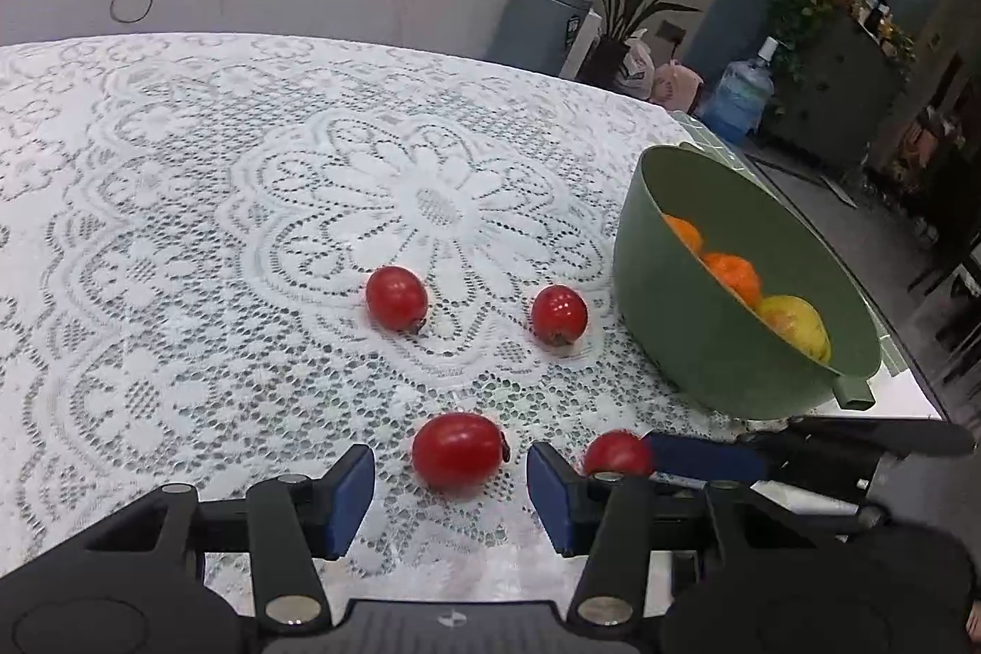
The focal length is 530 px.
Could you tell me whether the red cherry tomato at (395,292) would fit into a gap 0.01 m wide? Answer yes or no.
No.

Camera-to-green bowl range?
0.239 m.

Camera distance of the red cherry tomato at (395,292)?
0.237 m.

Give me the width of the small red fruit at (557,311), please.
0.030 m.

